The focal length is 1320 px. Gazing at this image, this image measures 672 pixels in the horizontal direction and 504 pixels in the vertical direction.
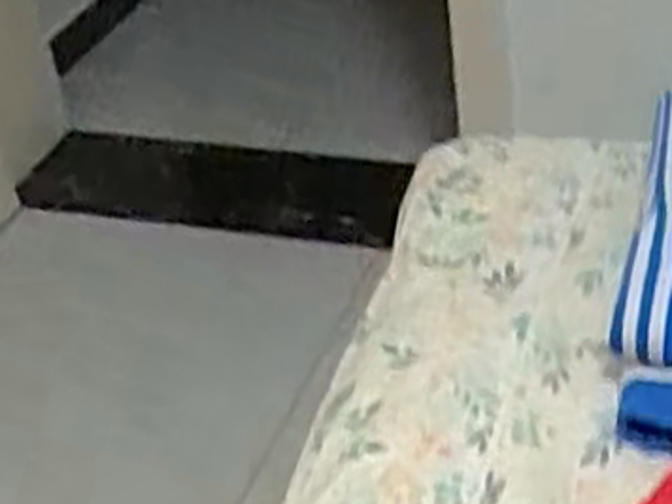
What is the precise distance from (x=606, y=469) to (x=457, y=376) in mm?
157

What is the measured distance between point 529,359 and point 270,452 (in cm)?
82.8

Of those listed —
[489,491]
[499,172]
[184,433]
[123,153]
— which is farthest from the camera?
[123,153]

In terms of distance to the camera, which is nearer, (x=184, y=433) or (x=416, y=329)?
(x=416, y=329)

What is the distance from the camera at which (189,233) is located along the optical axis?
2.266 metres

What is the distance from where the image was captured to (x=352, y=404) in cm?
101.4

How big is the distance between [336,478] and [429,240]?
308 millimetres

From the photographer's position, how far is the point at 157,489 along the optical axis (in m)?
1.760

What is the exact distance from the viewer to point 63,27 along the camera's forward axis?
2.660 m

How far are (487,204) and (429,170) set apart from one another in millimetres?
89

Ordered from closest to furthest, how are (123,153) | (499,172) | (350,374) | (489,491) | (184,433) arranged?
1. (489,491)
2. (350,374)
3. (499,172)
4. (184,433)
5. (123,153)

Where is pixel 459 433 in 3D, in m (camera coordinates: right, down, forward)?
(0.091, 0.132, 0.964)

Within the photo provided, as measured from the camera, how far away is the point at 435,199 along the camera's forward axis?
4.024 ft

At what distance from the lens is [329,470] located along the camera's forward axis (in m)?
0.958

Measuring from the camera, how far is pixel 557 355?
3.279 feet

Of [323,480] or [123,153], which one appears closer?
[323,480]

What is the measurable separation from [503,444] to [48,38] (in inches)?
77.61

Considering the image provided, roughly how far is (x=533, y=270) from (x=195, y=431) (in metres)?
0.820

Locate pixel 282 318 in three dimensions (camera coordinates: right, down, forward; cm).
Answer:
(-8.1, 10.2, 207.5)

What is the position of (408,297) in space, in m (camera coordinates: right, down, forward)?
(0.062, 0.038, 1.117)

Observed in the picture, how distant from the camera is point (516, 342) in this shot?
3.415 feet

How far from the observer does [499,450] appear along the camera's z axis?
0.950 metres

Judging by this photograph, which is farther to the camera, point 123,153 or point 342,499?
point 123,153
